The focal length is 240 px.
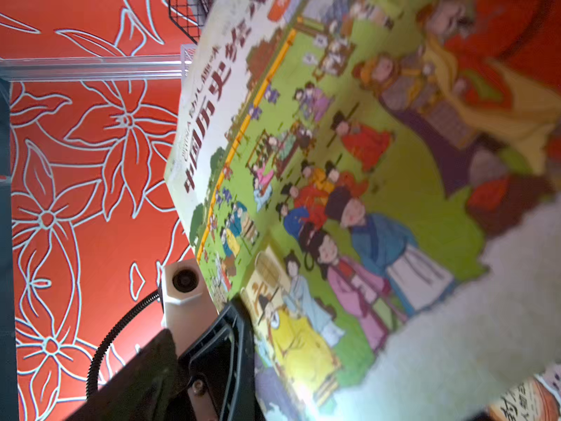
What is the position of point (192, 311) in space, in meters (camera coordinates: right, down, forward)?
(-0.073, 0.077, 0.196)

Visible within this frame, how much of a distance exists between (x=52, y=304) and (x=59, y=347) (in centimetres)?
9.9

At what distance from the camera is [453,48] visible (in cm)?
6.0

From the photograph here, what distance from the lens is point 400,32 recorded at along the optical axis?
67 mm

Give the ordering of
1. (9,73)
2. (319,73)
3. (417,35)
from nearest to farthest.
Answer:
(417,35)
(319,73)
(9,73)

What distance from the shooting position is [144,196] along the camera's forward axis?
57.3 cm

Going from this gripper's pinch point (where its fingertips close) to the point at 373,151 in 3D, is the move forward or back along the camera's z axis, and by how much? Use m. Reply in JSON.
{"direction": "back", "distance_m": 0.022}

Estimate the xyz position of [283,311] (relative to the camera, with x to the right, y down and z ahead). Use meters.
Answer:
(0.001, 0.039, 0.098)

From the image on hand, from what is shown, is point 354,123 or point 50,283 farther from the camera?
point 50,283

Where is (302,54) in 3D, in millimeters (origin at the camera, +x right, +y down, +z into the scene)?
(8, -57, 90)

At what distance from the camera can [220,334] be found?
0.429 feet

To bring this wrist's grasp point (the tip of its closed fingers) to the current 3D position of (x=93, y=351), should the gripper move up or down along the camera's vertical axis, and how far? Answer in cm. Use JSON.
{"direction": "down", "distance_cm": 27.3}

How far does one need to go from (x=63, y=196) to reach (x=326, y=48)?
0.734m

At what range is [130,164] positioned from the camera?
1.876ft

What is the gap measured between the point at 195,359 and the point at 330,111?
0.151m

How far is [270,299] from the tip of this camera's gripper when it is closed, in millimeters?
15

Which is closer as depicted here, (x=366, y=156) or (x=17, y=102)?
(x=366, y=156)

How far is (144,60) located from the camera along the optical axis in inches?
21.88

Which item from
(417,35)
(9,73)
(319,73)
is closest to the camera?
(417,35)

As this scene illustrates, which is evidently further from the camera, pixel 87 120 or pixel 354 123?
pixel 87 120

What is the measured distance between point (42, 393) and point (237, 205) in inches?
32.82

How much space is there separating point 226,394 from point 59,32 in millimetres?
735

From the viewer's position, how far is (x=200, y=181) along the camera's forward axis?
0.155 meters

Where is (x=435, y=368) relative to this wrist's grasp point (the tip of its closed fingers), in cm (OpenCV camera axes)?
(4.0, -1.1, -3.6)

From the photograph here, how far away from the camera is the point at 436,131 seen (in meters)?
0.063

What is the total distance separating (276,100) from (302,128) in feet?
0.062

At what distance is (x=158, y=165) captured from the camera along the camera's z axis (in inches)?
22.55
